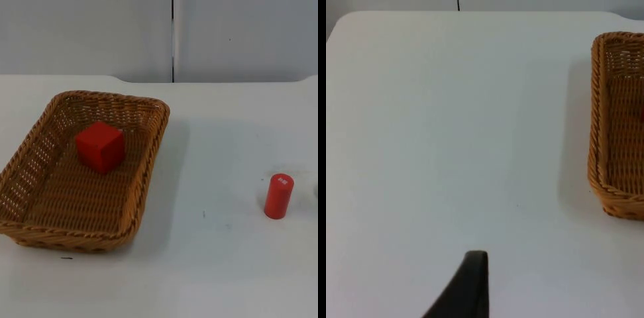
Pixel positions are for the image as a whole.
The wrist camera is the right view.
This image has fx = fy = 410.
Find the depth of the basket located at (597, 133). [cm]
44.3
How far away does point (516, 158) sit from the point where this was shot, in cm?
50.5
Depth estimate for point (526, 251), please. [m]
0.422
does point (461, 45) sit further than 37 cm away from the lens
Yes
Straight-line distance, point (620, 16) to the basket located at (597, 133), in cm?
36.4
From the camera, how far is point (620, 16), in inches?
27.9
